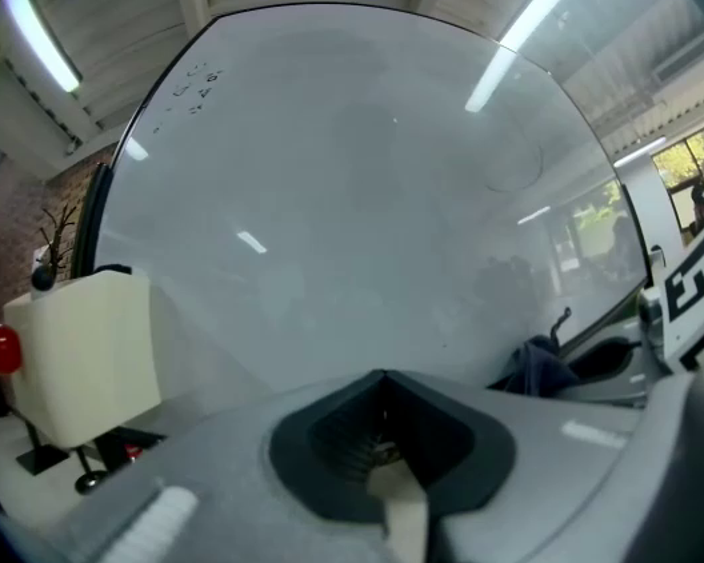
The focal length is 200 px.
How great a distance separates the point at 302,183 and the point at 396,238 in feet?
0.405

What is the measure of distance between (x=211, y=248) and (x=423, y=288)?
0.798 ft

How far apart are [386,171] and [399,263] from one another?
0.114m

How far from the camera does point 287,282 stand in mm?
202

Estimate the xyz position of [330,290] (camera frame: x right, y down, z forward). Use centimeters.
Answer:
(-2.3, 0.9, 21.4)

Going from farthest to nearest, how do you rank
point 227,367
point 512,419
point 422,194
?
point 422,194 > point 227,367 > point 512,419

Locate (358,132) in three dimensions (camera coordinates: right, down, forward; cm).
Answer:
(0.4, -18.0, 20.9)

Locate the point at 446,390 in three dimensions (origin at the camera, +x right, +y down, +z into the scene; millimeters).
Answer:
(42, 50, 80)

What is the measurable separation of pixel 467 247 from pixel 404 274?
110 millimetres

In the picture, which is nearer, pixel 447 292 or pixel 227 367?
pixel 227 367

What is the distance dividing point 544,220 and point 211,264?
564 millimetres

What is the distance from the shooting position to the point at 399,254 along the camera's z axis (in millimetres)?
233

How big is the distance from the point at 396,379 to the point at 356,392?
0.023 m

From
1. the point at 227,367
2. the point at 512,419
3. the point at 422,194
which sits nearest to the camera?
the point at 512,419

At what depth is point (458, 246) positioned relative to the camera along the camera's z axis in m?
0.252

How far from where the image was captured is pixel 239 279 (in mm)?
192

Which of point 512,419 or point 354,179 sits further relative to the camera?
point 354,179

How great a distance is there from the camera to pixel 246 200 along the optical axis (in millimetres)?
191

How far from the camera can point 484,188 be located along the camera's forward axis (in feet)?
0.846

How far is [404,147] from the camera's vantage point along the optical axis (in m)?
0.225

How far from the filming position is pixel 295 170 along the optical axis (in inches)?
7.86

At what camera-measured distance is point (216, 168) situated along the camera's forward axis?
18.2 cm

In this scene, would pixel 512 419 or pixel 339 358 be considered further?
pixel 339 358
